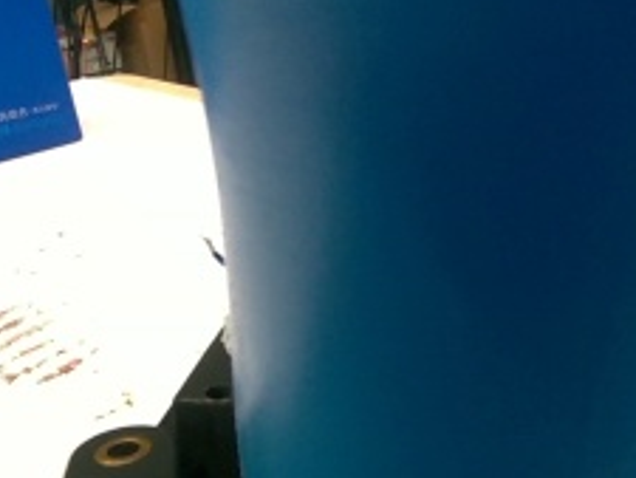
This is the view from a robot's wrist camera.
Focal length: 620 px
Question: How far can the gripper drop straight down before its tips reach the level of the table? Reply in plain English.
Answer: The tips are 6.4 cm up.

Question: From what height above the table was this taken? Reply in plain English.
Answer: The camera is at 13.0 cm.

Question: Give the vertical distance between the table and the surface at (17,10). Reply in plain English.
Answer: Its height is 9.0 cm.

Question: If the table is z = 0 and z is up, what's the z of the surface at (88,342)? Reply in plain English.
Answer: It's 0.0 cm up.

